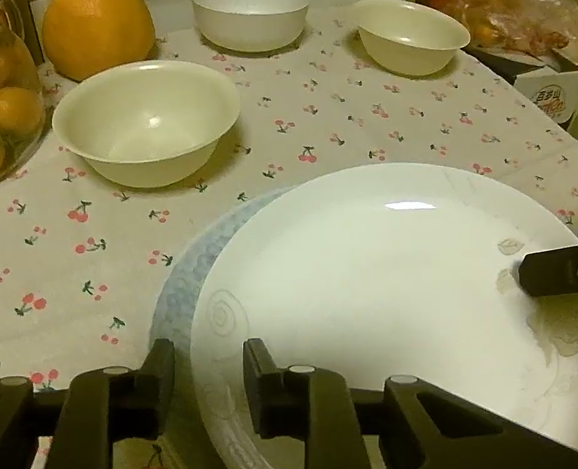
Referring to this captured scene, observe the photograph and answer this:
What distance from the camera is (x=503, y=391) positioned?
0.589ft

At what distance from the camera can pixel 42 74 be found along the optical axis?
370 millimetres

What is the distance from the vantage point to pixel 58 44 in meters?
0.332

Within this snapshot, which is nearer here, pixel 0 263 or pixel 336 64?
pixel 0 263

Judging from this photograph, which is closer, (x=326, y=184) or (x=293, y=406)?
(x=293, y=406)

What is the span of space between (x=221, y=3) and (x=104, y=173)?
27.1 centimetres

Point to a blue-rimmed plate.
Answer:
(175, 280)

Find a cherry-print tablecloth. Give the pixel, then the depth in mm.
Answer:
(272,117), 347 mm

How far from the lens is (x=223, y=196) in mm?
286

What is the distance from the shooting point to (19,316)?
21.2cm

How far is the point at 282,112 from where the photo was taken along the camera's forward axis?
353 mm

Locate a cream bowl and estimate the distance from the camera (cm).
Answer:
(146, 121), 31.9 cm

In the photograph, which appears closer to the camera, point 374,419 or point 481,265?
point 374,419

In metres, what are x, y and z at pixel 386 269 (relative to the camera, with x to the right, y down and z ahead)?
(0.045, 0.016, 0.211)

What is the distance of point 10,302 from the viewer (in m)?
0.217

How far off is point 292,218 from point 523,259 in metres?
0.112

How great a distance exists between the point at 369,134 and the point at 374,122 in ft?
0.062

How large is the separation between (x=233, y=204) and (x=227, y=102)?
0.066 metres

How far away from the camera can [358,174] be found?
217 millimetres

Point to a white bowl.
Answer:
(248, 12)

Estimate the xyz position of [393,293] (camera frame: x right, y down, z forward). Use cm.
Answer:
(4.7, 2.6, 20.6)
